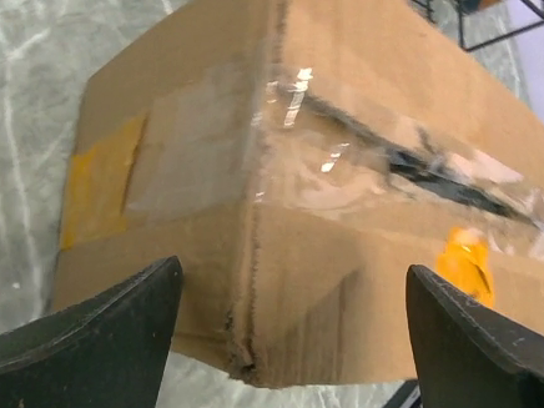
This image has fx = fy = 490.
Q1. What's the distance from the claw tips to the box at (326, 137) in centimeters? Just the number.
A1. 4.7

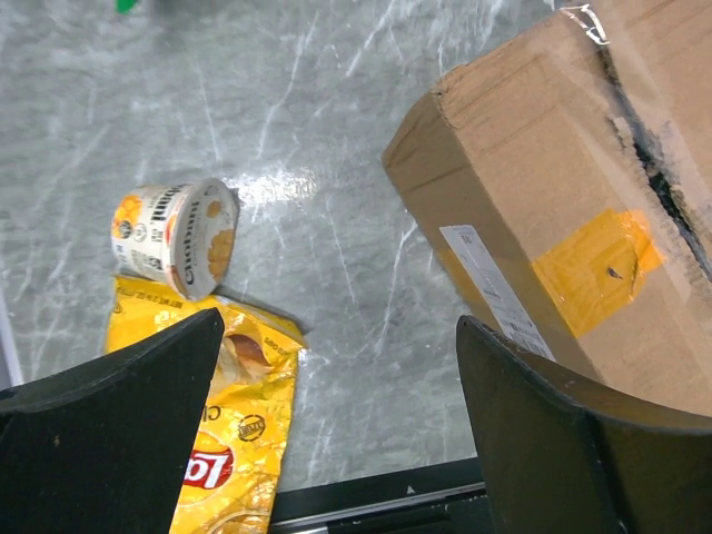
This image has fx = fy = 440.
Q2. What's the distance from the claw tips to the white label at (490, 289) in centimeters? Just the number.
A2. 18.0

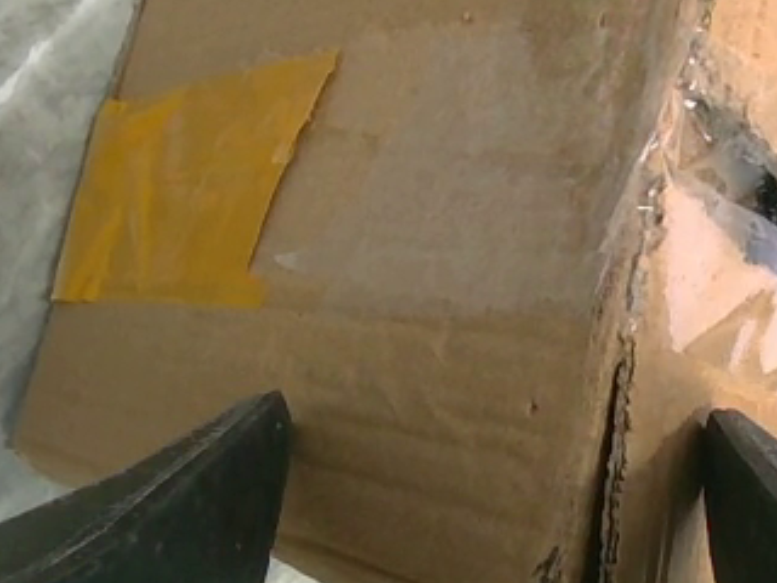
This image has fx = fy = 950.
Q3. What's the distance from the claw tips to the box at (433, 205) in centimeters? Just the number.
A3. 3.5

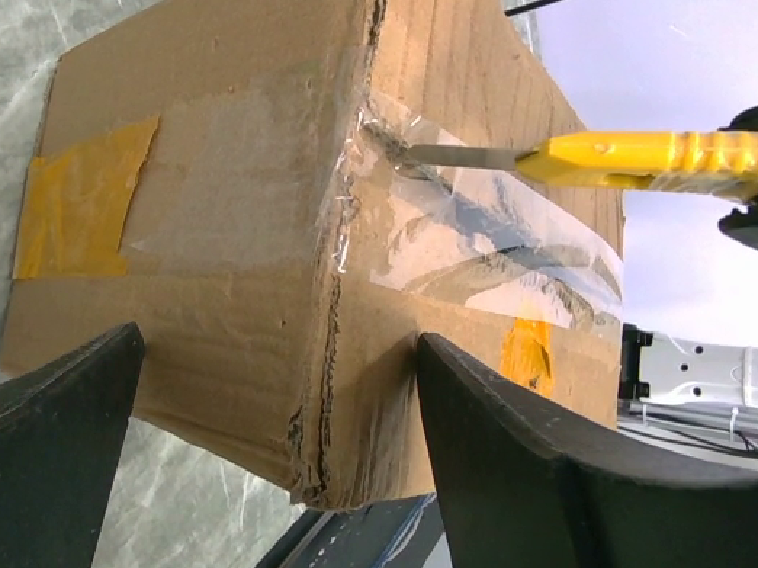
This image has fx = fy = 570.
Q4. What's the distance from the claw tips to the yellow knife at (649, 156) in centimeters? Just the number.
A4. 9.3

